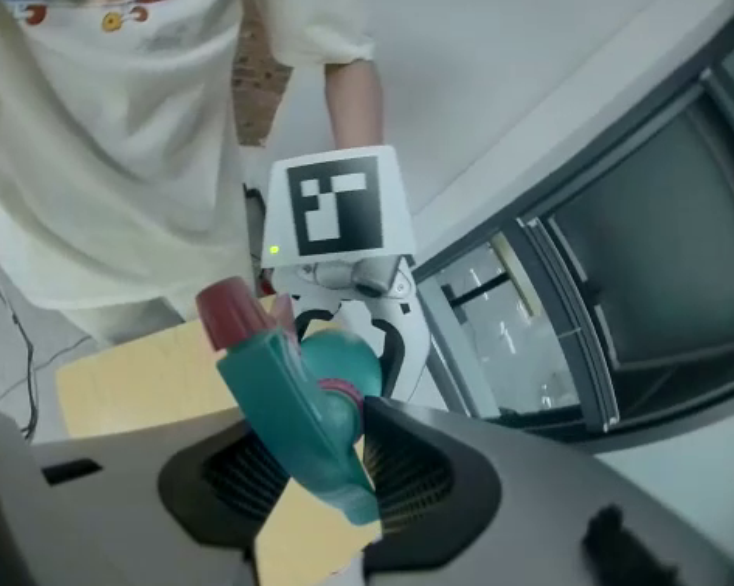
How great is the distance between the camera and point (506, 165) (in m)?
0.48

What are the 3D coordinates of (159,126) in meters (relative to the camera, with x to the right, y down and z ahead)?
(-0.171, -0.144, 0.124)

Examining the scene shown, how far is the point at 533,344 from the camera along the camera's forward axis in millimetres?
2609

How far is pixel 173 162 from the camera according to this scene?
16.3 centimetres

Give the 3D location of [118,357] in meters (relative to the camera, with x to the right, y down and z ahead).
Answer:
(-0.448, 0.125, 0.280)

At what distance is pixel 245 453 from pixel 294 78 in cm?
144.3

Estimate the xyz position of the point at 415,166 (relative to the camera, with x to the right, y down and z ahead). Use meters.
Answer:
(0.149, -0.369, 0.640)

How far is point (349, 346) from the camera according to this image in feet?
0.55

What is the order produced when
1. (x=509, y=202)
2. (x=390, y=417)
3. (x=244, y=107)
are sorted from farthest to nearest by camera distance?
(x=244, y=107)
(x=509, y=202)
(x=390, y=417)

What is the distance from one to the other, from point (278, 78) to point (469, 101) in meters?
1.00

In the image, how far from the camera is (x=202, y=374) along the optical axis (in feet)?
1.20

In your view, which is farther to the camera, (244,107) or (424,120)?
(244,107)

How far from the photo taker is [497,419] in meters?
1.17

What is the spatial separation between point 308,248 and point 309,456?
0.336 ft

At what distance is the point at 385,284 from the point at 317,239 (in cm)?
4.7

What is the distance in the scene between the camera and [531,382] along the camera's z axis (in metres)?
2.50

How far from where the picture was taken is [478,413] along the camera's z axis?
123.2 centimetres

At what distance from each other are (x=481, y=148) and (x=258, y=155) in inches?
56.71

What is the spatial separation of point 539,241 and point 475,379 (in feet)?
3.15

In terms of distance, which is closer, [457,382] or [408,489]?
[408,489]

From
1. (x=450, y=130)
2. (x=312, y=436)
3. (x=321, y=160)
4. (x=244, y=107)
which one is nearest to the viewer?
(x=312, y=436)

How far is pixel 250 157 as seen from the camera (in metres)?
1.33

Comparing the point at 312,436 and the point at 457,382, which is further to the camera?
the point at 457,382
